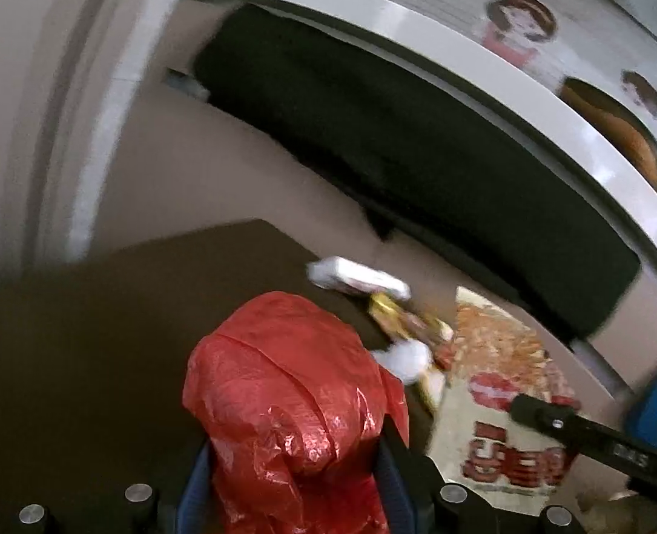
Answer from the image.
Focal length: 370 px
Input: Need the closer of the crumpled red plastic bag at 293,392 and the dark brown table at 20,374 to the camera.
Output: the crumpled red plastic bag
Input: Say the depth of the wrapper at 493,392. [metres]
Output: 0.202 meters
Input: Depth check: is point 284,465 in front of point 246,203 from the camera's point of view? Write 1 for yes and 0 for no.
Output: 1
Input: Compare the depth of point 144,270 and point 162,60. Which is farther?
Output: point 162,60
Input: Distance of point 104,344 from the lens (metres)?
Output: 0.175 meters
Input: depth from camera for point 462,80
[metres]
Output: 0.390 meters
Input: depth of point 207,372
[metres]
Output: 0.099 meters
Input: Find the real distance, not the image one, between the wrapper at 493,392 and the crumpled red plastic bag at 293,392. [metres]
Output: 0.158 meters
